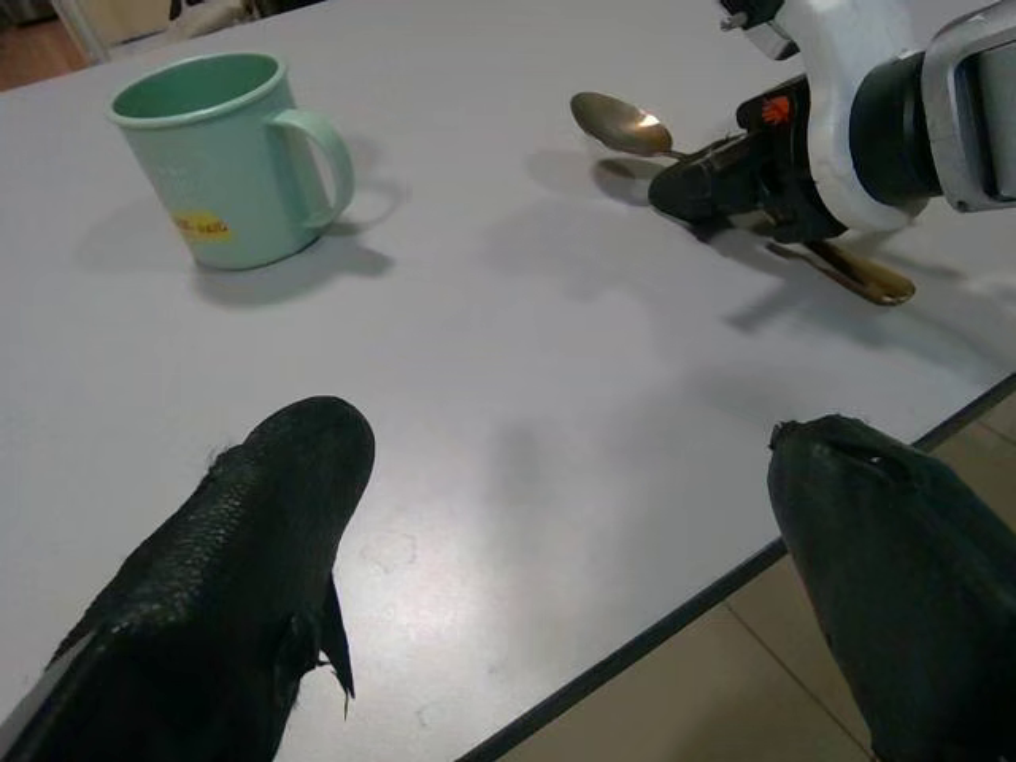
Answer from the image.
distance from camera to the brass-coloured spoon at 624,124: 34 centimetres
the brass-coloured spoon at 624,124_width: 3 centimetres
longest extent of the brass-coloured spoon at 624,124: 6 centimetres
